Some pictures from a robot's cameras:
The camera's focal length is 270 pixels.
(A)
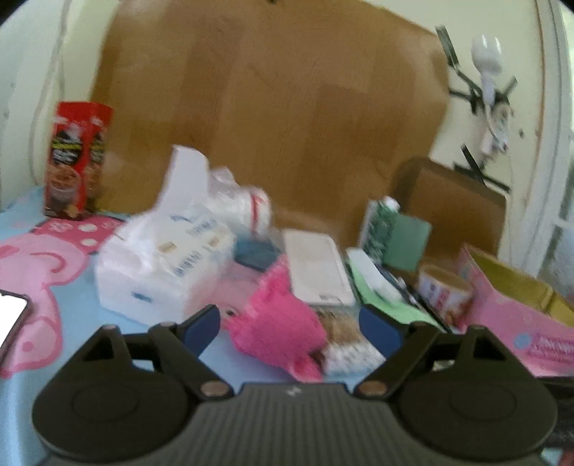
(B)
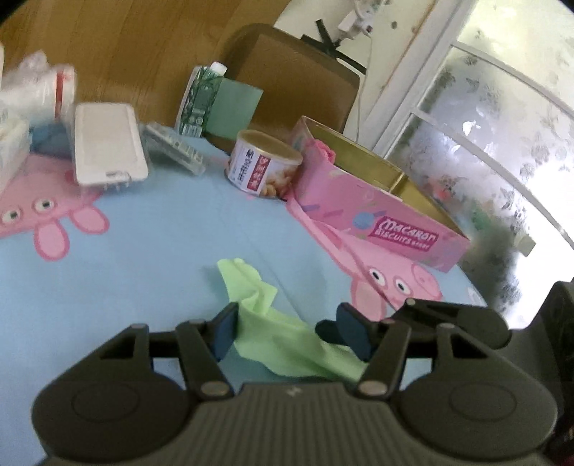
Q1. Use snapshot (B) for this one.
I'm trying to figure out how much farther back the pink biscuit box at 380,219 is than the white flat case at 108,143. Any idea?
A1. 0.145 metres

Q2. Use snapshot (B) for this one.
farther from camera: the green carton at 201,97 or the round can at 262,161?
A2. The green carton

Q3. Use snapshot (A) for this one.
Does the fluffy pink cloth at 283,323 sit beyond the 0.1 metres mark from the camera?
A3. Yep

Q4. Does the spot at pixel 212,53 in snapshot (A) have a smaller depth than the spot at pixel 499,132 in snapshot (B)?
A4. Yep

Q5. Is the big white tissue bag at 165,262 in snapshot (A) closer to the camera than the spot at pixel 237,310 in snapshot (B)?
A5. Nope

